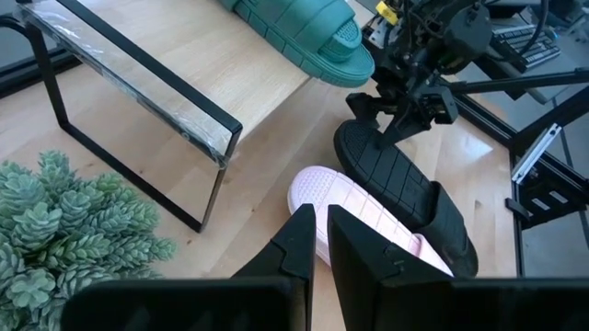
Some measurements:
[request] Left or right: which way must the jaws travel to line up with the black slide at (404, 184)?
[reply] Right
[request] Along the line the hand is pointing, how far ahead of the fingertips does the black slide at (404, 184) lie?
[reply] 28.2 centimetres
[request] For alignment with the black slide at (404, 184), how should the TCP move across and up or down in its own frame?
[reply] Right: 13.7 centimetres; down: 10.5 centimetres
